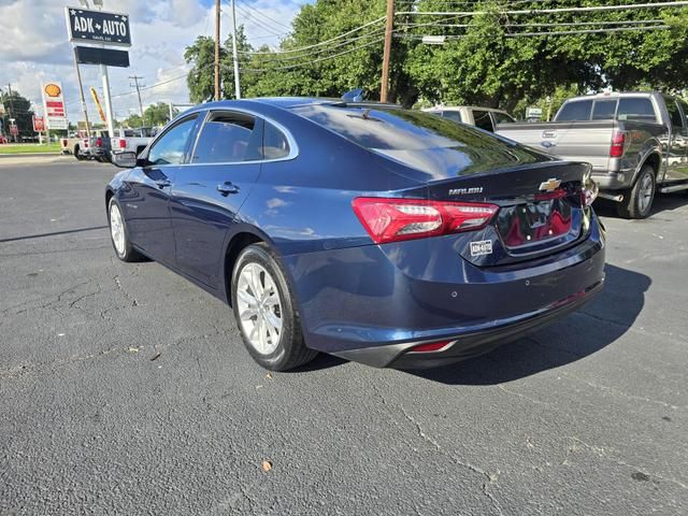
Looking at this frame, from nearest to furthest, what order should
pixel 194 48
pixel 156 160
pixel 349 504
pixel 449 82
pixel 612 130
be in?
pixel 349 504 → pixel 156 160 → pixel 612 130 → pixel 449 82 → pixel 194 48

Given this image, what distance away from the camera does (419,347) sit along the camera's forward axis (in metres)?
2.33

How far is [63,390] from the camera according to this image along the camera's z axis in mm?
2854

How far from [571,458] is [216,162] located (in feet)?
9.11

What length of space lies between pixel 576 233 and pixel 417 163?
1174 mm

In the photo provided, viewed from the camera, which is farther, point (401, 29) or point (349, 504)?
point (401, 29)

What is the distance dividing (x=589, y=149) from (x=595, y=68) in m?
15.8

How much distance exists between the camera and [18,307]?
13.6 ft

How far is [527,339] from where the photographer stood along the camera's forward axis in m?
3.54

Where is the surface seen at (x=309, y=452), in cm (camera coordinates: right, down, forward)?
(-17, 92, 236)

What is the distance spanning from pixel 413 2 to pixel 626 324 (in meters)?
24.9

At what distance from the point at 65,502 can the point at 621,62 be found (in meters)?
20.5

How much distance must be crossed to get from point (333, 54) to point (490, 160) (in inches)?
1148

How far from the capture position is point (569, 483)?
2.14 metres

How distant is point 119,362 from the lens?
126 inches

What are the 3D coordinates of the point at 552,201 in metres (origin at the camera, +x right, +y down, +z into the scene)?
(1.17, -0.32, 2.80)

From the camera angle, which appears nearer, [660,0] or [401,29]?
[660,0]

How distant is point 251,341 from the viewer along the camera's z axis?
318 centimetres

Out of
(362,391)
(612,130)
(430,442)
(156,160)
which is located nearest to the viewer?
(430,442)

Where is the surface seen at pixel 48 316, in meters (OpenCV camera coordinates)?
(-2.35, 0.47, 3.97)

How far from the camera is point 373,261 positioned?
2.32 m

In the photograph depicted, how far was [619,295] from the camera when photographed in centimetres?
445
